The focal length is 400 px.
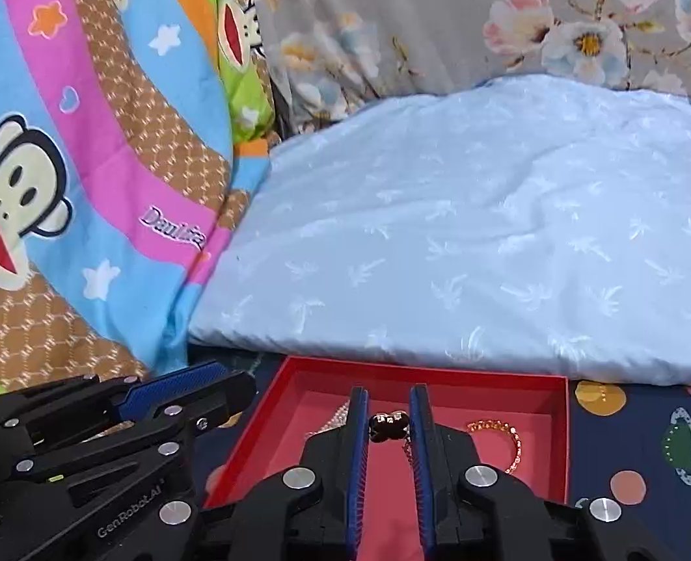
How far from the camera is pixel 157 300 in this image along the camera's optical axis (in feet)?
1.509

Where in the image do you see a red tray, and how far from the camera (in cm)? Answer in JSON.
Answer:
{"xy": [560, 424], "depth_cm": 25.0}

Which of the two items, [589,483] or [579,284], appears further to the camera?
[579,284]

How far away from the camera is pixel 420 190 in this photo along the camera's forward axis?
0.585 metres

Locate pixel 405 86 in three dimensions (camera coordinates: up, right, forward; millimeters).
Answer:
(522, 149, 982)

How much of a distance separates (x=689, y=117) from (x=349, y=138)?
0.818 m

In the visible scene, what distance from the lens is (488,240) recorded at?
1.459ft

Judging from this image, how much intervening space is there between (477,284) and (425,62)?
77.0 cm

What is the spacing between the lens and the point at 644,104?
68.5 centimetres

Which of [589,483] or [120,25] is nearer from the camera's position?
[589,483]

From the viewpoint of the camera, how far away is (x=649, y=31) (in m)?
0.597

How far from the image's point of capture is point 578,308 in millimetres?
327

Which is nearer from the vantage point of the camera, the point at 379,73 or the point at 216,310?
the point at 216,310

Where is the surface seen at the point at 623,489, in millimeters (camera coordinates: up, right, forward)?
(-153, 201, 214)

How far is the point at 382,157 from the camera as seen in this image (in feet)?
2.407

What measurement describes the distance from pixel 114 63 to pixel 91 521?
71.8 centimetres

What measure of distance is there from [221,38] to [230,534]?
958mm

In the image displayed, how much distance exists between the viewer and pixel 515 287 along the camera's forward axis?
1.221 feet
